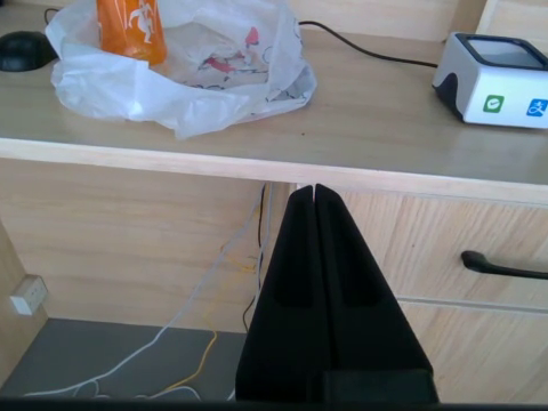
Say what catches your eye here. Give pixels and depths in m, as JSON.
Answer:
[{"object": "white shopping bag", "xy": [196, 69], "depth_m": 0.455}, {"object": "orange drink bottle", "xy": [130, 26], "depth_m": 0.381}, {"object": "black mouse", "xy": [19, 48], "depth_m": 0.415}, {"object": "white scanner", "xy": [501, 95], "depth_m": 0.360}]

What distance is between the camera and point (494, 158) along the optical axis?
12.23 inches

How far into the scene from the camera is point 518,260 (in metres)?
0.342

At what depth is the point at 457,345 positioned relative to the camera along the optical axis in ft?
1.383

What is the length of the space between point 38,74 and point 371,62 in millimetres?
402

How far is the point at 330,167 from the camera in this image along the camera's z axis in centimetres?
28.9

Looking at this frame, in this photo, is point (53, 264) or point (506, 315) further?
point (53, 264)

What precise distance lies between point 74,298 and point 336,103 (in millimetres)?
1055

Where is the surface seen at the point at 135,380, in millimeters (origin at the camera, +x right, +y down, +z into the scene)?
(-394, 497, 1046)

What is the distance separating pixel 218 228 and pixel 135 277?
0.318 meters

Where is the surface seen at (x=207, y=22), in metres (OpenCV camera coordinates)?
(-0.089, -0.240, 0.495)

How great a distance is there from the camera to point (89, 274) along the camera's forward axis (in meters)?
1.043

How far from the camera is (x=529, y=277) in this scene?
13.49 inches

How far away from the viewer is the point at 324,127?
13.34 inches

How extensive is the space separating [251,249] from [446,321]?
60.6 centimetres

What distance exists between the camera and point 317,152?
12.03 inches

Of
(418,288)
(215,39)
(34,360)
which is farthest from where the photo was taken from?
(34,360)

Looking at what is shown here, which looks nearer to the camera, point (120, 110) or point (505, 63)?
point (120, 110)
